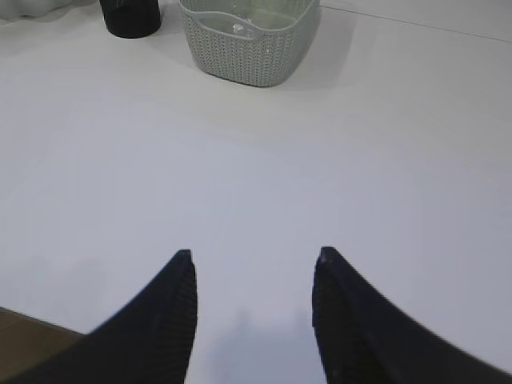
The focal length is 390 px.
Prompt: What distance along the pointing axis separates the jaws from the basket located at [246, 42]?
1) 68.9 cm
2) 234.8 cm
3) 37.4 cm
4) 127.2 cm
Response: 3)

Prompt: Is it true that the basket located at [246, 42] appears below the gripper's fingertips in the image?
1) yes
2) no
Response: 2)

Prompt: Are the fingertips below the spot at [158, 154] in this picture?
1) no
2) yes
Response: 2)

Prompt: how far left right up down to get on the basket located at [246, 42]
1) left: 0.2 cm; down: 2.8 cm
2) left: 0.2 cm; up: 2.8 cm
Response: 2)

